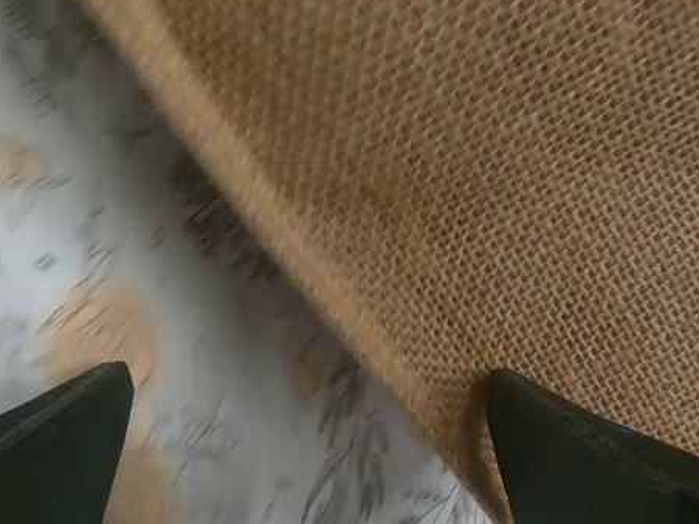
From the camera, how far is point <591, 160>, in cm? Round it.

15

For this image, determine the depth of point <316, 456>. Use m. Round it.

0.19

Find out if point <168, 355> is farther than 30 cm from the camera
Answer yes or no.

No.

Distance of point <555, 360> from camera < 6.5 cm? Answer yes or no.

No.

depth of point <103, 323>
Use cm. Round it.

15

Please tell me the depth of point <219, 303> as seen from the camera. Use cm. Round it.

17

